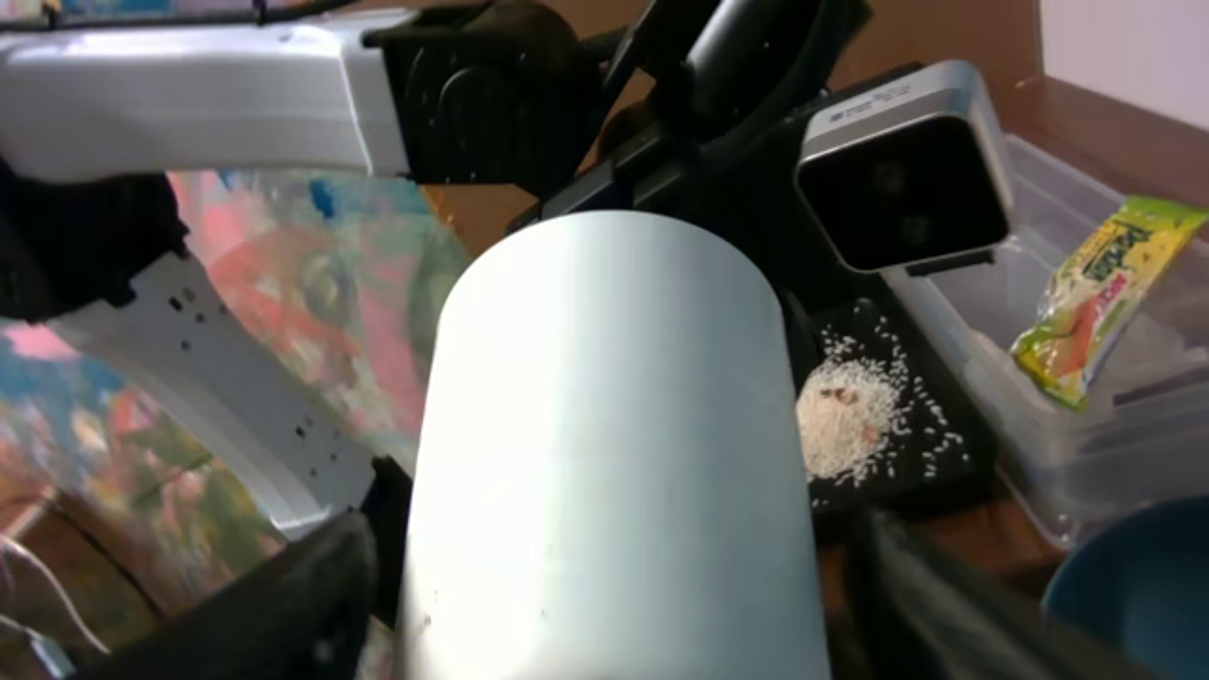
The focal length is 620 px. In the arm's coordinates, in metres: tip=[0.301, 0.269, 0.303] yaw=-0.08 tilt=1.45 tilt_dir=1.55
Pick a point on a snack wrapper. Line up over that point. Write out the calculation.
Snack wrapper: at (1102, 282)
Going straight down, the gripper lands at: (597, 562)
Offset right in the picture ≈ 0.234 m
Offset up in the picture ≈ 0.272 m
Picture right, in the arm's axes = (cos(yaw), sin(yaw)) = (cos(-0.08), sin(-0.08)) = (0.997, -0.080)
Picture up, in the arm's axes = (-sin(yaw), cos(yaw)) = (0.080, 0.997)
Move = offset right × picture right + offset up × picture up = 0.234 × (0.997, -0.080) + 0.272 × (0.080, 0.997) = (0.255, 0.252) m
New position = tip + move = (0.301, 0.269) + (0.255, 0.252) = (0.556, 0.521) m
Distance to move = √(0.255² + 0.252²) = 0.359 m
Lined up before moving (within 0.02 m)? 0.359 ≥ 0.02, so no
